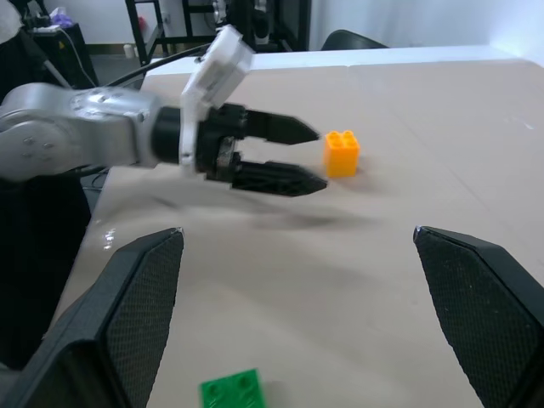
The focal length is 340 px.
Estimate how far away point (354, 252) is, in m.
0.27
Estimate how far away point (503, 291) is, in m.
0.07
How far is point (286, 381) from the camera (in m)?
0.20
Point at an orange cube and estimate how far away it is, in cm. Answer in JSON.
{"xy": [342, 153], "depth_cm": 34.4}
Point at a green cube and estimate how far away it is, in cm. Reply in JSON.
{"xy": [232, 393], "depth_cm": 16.6}
